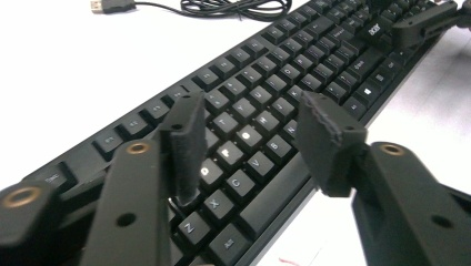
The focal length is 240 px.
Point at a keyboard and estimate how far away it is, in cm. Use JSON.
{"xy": [311, 53], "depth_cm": 21.5}
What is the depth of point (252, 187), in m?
0.149
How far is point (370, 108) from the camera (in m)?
0.197
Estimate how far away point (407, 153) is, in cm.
7.7
